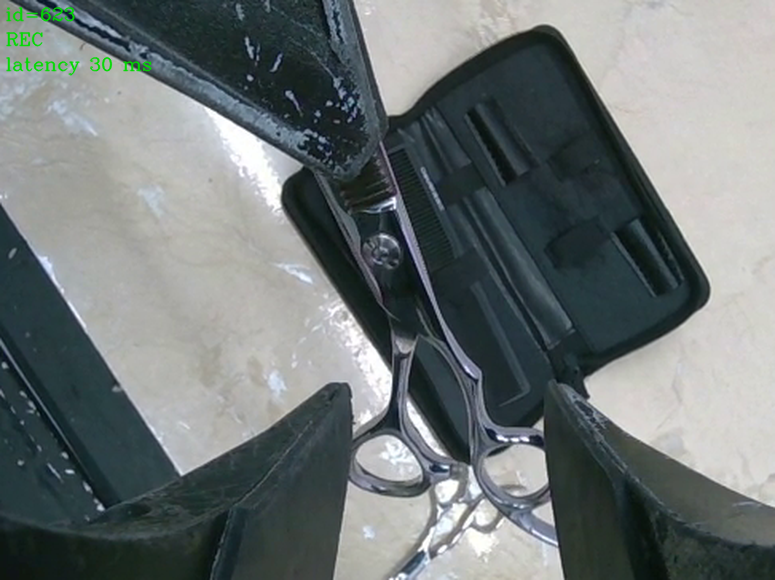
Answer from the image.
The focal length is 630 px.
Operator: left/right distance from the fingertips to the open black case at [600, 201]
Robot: 9.9 cm to the right, approximately.
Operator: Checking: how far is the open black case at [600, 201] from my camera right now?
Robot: Around 41.5 cm.
